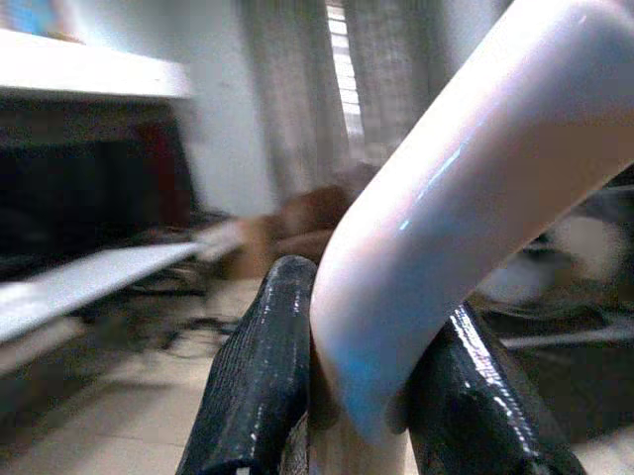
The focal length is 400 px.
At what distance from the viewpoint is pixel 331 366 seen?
0.214 feet

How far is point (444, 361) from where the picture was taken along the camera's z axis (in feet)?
0.204

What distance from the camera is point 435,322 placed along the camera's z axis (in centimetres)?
6.1

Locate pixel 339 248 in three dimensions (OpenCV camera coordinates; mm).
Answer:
(4, 3, 66)

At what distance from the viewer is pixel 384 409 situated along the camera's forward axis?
0.066 meters

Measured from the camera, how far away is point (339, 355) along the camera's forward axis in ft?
0.210

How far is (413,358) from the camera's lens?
6.3 centimetres

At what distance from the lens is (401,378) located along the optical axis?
0.064 meters

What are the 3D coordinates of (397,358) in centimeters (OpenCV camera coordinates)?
(1.3, 2.0, 6.2)

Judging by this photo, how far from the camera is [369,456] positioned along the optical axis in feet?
0.241

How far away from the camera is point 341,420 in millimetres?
69

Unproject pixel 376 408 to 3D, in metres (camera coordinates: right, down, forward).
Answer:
(0.010, 0.029, 0.066)
